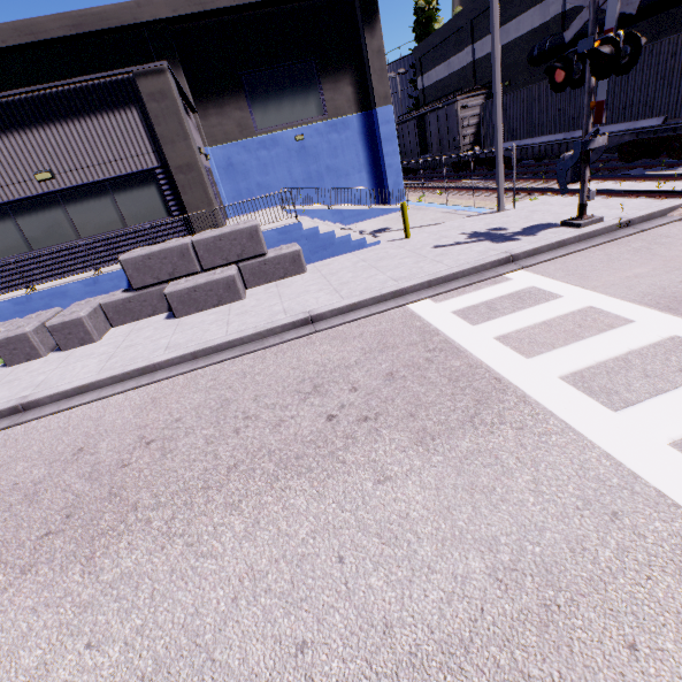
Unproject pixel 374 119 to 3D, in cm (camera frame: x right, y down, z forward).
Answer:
(185, -1224, 2034)

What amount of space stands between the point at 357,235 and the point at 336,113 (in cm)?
1074

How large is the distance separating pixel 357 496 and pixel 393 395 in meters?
1.76

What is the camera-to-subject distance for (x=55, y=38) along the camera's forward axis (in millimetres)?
15599

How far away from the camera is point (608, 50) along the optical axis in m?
7.38

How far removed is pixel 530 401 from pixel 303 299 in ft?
19.8

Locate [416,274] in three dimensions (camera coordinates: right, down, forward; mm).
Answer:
(1864, -1632, 8995)

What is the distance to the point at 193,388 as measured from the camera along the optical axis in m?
6.84

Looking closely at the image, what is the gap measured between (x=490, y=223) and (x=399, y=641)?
11.9m

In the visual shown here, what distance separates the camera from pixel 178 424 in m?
5.82

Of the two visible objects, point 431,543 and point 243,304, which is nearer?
point 431,543

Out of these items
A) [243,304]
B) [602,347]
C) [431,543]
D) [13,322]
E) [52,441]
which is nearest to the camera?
[431,543]

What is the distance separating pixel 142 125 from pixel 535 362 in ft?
42.2

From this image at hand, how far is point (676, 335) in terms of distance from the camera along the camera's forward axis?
4.99 metres

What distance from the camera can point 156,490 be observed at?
4.58m

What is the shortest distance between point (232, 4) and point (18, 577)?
21.5m

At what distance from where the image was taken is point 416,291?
847cm

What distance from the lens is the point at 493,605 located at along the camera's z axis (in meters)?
2.66

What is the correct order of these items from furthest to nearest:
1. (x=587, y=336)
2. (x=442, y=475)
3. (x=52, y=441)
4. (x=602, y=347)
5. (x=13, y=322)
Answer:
(x=13, y=322) > (x=52, y=441) > (x=587, y=336) > (x=602, y=347) > (x=442, y=475)

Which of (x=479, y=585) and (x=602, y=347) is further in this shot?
(x=602, y=347)

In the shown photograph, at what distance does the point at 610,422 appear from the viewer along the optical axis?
12.8 feet

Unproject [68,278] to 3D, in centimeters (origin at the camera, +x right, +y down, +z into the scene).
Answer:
(-883, -201, 1205)

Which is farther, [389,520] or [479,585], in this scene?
[389,520]
